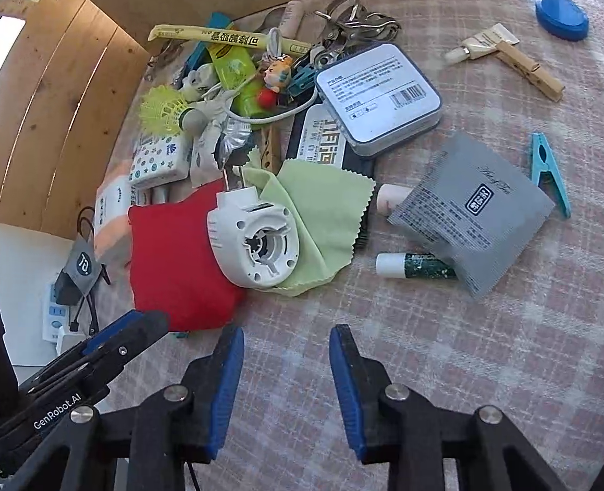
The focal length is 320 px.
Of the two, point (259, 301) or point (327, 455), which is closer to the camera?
point (327, 455)

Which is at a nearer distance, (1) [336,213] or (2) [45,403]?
(2) [45,403]

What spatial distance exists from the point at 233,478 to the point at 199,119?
1.128 ft

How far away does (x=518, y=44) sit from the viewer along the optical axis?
0.550 ft

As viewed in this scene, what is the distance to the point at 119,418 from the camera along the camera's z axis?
0.064 meters

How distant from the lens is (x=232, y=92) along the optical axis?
0.265 meters

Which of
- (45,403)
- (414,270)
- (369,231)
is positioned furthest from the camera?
(369,231)

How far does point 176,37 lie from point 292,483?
0.464m

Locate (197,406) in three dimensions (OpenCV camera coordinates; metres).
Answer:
(-0.026, 0.041, 0.072)

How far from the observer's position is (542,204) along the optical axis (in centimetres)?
14.2

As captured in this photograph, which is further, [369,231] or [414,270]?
[369,231]

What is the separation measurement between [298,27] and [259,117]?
0.127 m

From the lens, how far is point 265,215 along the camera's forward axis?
0.204 meters

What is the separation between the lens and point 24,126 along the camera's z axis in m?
0.346

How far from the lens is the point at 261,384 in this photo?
0.771ft

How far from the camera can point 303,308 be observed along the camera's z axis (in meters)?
0.230

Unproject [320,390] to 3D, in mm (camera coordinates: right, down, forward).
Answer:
(14, 102, 210)

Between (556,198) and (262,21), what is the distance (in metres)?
0.358

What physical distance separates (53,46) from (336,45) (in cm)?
49.7

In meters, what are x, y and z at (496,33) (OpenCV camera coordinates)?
(0.154, -0.164, 0.174)

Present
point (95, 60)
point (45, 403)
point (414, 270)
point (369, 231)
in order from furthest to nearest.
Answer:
point (95, 60) > point (369, 231) > point (414, 270) > point (45, 403)

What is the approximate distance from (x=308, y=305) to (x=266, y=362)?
0.190 ft

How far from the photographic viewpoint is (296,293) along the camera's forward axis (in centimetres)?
22.3
